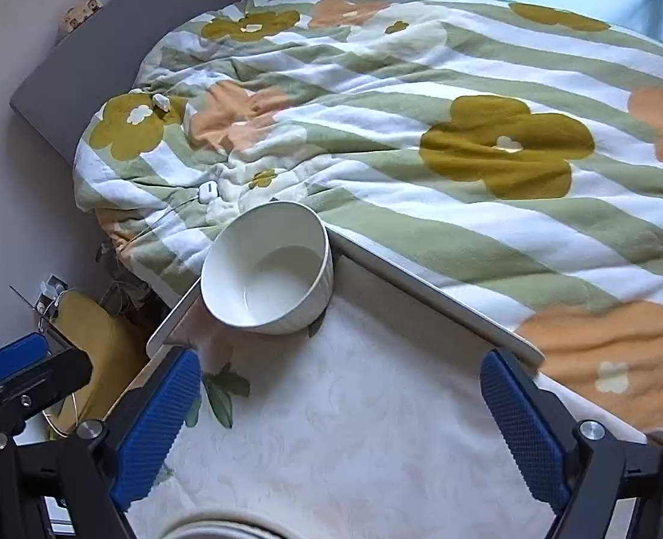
Of the two, the flower-print duvet at x=488, y=139 and the raised white rail at x=434, y=304, which is closest to the camera? Answer: the raised white rail
Estimate the camera's range to the spot at pixel x=384, y=351. A rough figure will do. Answer: approx. 259 mm
Depth of the spot at pixel x=378, y=165 from the viewer? A rough figure will do. Answer: approx. 566 mm
In this picture, how far from the camera is the spot at pixel x=153, y=174? A rough figure will do. Answer: approx. 726 mm
Could you tell me how far apart the flower-print duvet at x=488, y=139 and the raised white rail at x=434, y=304 really are? A rough figure will do. Answer: approx. 392 mm
